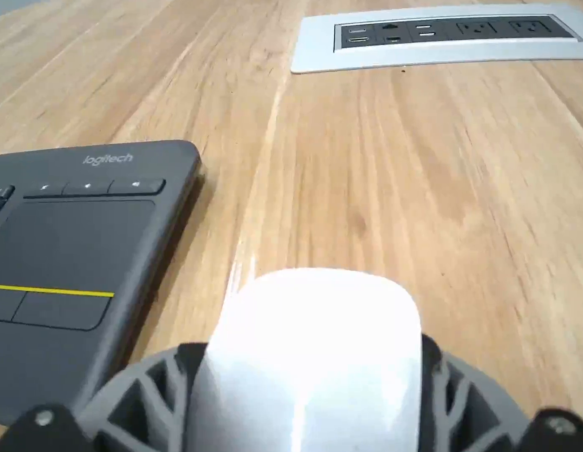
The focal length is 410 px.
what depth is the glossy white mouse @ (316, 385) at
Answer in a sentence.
The glossy white mouse @ (316, 385) is at a depth of 3.9 inches.

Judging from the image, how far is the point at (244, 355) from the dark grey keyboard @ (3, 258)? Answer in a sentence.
As the crow flies, the point at (244, 355) to the dark grey keyboard @ (3, 258) is 5.0 inches.

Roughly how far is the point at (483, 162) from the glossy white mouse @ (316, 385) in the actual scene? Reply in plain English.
Straight-line distance, the point at (483, 162) to the glossy white mouse @ (316, 385): 5.5 inches.

